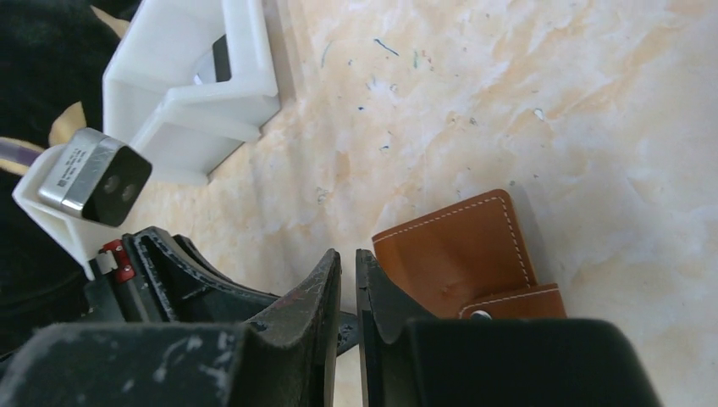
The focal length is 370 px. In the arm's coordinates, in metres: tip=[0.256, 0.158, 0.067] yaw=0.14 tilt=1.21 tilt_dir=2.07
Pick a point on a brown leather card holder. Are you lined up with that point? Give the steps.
Brown leather card holder: pixel (452, 256)
Going straight down, the gripper lands at: (406, 259)
Error right in the image ≈ 0.024 m
Error up in the image ≈ 0.001 m
Image right, in the arm's axes = (cos(yaw), sin(yaw)) = (cos(0.14), sin(0.14)) = (0.990, 0.140)
Image up, in the arm's axes = (-sin(yaw), cos(yaw)) = (-0.140, 0.990)
Move = error right × image right + error up × image up = 0.024 × (0.990, 0.140) + 0.001 × (-0.140, 0.990) = (0.024, 0.004) m
New position = tip + move = (0.256, 0.158) + (0.024, 0.004) = (0.280, 0.162) m
Distance to move = √(0.024² + 0.004²) = 0.024 m
Lined up (within 0.02 m)? 0.024 ≥ 0.02, so no
